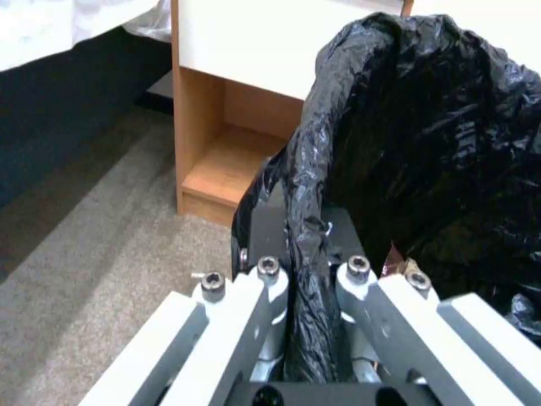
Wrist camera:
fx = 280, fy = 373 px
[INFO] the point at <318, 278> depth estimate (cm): 9.2
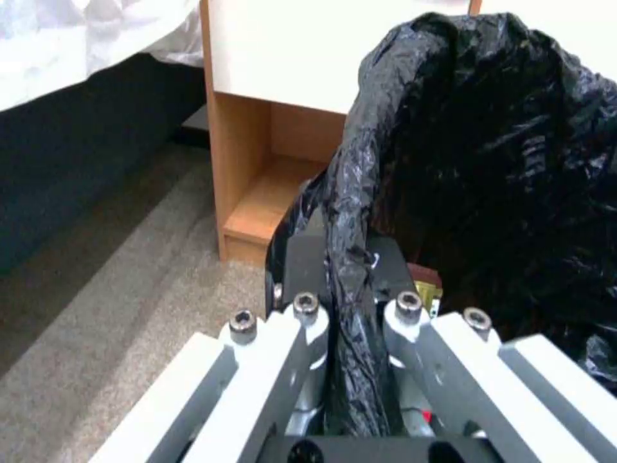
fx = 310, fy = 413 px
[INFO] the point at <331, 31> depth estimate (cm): 42.5
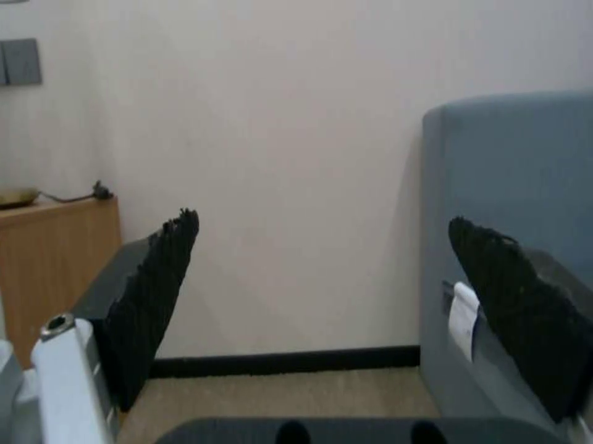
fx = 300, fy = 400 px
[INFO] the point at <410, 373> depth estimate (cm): 88.9
